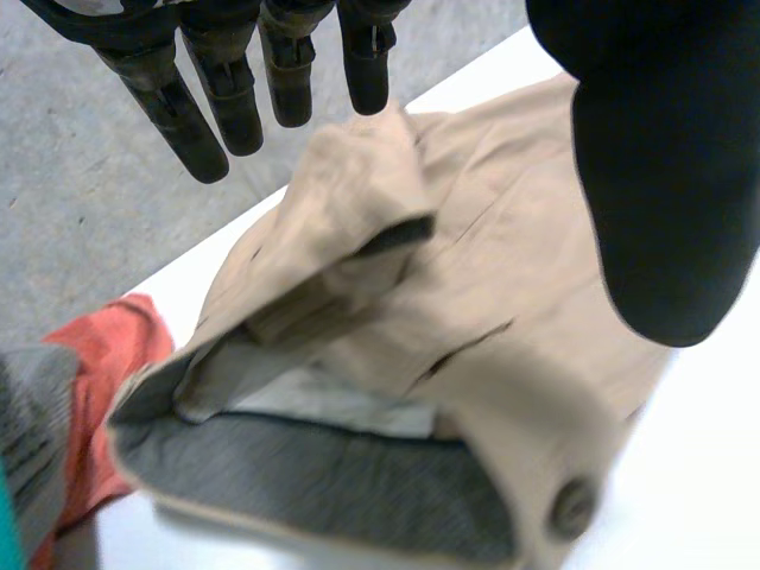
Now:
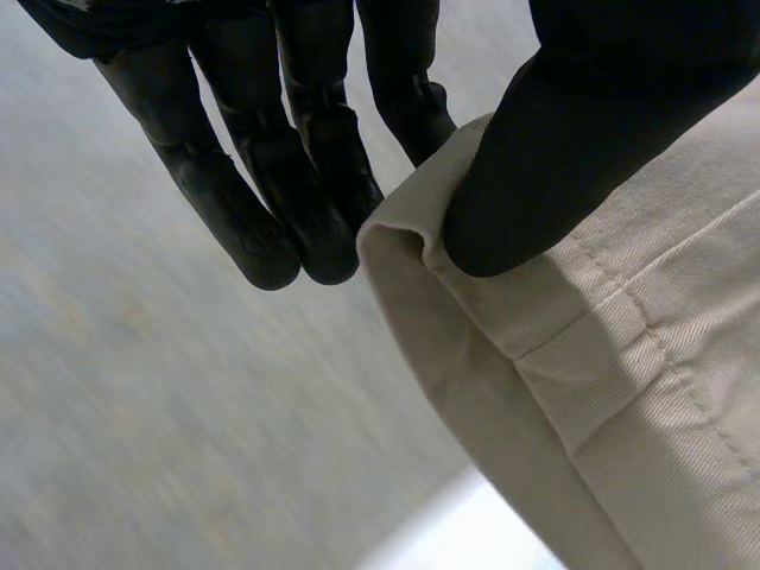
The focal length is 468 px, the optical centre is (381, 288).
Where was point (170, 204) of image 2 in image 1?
out of view
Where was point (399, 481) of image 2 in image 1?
[168, 199]
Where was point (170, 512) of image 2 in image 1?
out of view
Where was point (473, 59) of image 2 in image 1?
out of view
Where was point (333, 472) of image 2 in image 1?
[92, 181]
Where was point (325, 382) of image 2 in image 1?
[75, 84]
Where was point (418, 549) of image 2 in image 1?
[186, 258]
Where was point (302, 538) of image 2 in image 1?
[61, 244]
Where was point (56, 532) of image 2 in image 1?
out of view
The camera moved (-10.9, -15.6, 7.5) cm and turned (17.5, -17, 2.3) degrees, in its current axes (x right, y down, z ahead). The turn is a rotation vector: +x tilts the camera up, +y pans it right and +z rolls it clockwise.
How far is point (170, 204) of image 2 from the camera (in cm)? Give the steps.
Same point in image 1: out of view, so can't triangulate
Depth by eye ≈ 53.7 cm
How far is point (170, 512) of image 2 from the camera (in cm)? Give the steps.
Same point in image 1: out of view, so can't triangulate
Depth by eye ≈ 52.1 cm
